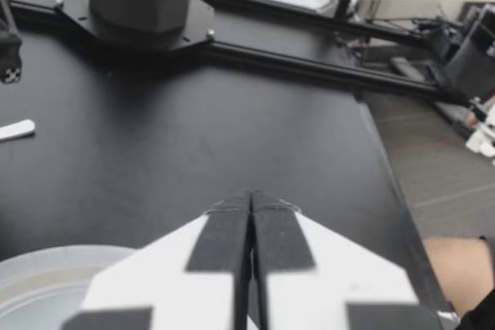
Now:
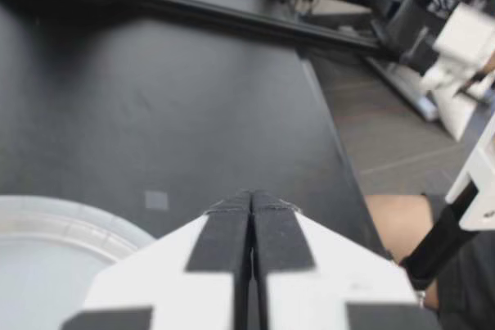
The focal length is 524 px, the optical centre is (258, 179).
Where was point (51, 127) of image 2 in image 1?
[122, 175]
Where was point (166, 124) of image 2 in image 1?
[228, 171]
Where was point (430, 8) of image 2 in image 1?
[490, 52]
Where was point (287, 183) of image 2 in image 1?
[345, 230]
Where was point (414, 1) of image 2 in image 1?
[472, 44]
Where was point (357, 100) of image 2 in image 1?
[410, 131]
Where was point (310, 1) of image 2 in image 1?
[366, 44]
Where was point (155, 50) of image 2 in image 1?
[217, 97]
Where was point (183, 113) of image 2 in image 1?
[244, 160]
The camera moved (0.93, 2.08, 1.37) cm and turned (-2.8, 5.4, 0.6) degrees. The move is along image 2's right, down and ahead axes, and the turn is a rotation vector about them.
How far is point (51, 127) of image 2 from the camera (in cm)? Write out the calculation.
In image 1: (122, 175)
Lens distortion: small
Corrected for the turn = (122, 175) rotated by (2.8, -5.4, -0.6) degrees = (67, 151)
Shift in y = 151 - 127 = 24 px
Pixels from centre = 151 - 179 = -28 px
Depth = (focal length * move down - pixels from centre * move ahead) / shift = (524 * 2.08 - (-28) * 1.37) / 24 = (1089.92 - (-38.36)) / 24 = 1128.28 / 24 = 47.0 cm
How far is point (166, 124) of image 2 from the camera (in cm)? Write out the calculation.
In image 1: (228, 171)
Lens distortion: small
Corrected for the turn = (228, 171) rotated by (2.8, -5.4, -0.6) degrees = (178, 146)
Shift in y = 146 - 124 = 22 px
Pixels from centre = 146 - 179 = -33 px
Depth = (focal length * move down - pixels from centre * move ahead) / shift = (524 * 2.08 - (-33) * 1.37) / 22 = (1089.92 - (-45.21)) / 22 = 1135.13 / 22 = 51.6 cm
